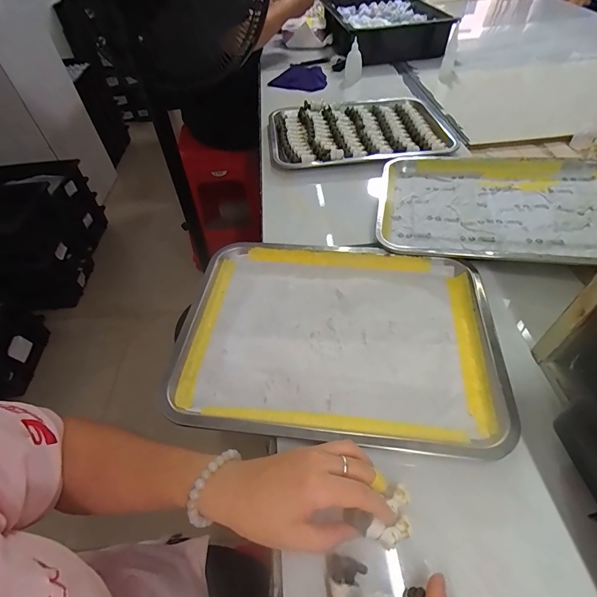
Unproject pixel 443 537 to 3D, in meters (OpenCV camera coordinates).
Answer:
(0.118, 0.195, 0.287)

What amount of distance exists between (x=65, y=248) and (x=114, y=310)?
0.326 meters

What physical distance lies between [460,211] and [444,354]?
0.257 meters

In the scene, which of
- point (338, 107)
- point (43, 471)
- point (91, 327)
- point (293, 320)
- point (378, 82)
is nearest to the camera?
point (43, 471)

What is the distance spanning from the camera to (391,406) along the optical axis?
353 mm

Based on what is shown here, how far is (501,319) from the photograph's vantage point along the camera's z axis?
405 millimetres

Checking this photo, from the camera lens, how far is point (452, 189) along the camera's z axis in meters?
0.577

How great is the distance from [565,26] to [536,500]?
1.634m

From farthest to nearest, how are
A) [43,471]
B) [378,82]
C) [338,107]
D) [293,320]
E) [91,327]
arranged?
1. [91,327]
2. [378,82]
3. [338,107]
4. [293,320]
5. [43,471]

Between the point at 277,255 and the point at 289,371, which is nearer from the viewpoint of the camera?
the point at 289,371

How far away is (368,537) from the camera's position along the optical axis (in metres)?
0.276

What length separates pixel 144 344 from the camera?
1581 mm

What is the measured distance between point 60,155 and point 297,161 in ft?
5.307

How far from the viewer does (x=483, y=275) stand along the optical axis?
44.9 centimetres

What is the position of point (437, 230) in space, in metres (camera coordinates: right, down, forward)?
(0.202, -0.099, 0.511)

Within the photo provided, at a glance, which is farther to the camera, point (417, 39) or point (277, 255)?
point (417, 39)

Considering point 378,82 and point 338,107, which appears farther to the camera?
point 378,82

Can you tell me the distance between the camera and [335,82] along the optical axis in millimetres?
931

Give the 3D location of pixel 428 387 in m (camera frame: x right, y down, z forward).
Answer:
(0.134, 0.092, 0.363)

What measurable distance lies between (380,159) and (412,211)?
14.5cm

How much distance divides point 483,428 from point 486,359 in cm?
7.5

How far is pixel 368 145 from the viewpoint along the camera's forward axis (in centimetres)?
65.9

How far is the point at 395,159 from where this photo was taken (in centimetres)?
63.0
